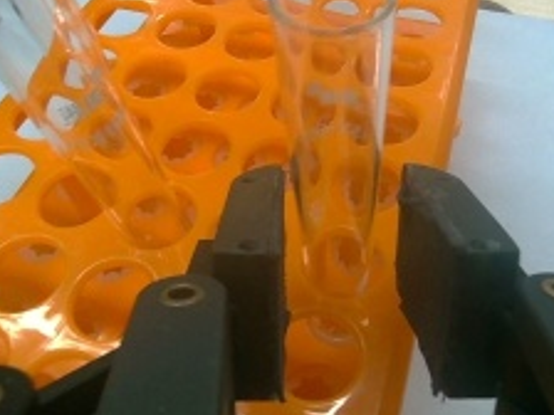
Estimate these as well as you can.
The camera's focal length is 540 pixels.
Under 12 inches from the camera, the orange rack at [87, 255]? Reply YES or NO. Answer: YES
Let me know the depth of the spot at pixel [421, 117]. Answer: 5.5 inches
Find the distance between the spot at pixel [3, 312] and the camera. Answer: 4.6 inches
